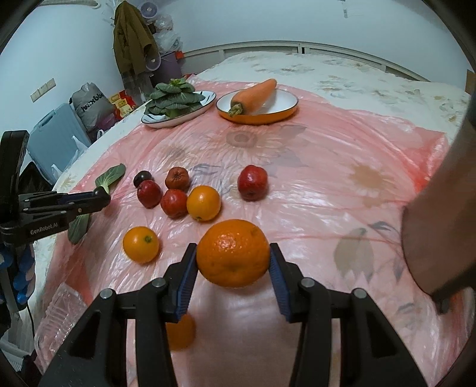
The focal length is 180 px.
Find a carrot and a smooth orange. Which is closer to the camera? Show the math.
Carrot: pixel (247, 101), depth ~ 28.8 cm
Smooth orange: pixel (233, 249), depth ~ 9.8 cm
Depths: 9.8 < 28.8
Closer to the camera: smooth orange
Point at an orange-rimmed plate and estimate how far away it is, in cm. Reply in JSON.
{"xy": [281, 105], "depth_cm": 32.3}
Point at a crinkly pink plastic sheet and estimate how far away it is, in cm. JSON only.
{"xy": [344, 171], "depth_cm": 20.0}
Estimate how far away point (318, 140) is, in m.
0.245
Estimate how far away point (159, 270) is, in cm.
16.2
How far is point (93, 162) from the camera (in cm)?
34.4
